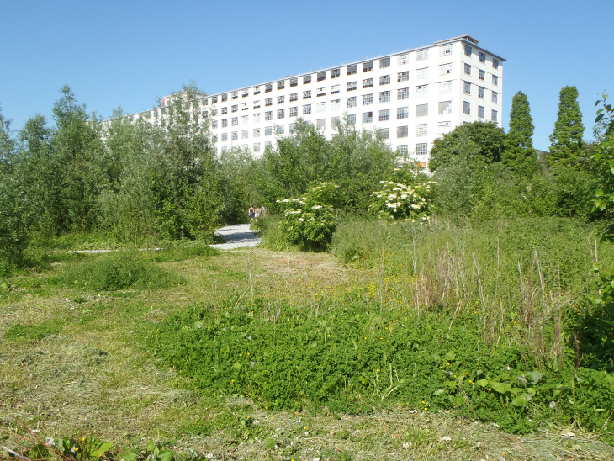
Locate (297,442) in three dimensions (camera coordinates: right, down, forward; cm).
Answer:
(-8, 166, 358)

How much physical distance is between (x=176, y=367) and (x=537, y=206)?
1254cm

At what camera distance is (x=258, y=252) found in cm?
1579

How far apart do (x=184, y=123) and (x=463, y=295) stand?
1625cm

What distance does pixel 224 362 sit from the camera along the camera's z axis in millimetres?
4684

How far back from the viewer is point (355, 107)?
59.7 metres

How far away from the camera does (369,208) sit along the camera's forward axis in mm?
17359

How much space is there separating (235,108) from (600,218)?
222ft

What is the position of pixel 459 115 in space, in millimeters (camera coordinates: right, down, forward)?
(17056, -12827, 50906)

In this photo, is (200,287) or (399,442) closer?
(399,442)

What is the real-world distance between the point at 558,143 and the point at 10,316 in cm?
4484

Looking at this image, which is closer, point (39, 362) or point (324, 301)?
point (39, 362)

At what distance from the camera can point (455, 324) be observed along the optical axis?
5.55 meters

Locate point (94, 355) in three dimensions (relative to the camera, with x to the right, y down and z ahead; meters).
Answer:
(-2.47, 1.45, 5.30)

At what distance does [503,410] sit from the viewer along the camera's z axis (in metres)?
3.86

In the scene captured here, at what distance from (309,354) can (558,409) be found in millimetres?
2234

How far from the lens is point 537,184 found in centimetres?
1465

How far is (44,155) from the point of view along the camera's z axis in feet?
62.5

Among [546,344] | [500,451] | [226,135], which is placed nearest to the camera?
[500,451]

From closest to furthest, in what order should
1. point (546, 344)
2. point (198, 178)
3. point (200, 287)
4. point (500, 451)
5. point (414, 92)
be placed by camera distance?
point (500, 451)
point (546, 344)
point (200, 287)
point (198, 178)
point (414, 92)

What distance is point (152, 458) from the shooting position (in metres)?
3.03

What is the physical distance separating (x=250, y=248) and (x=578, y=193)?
11.0 meters

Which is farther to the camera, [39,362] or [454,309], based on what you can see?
[454,309]
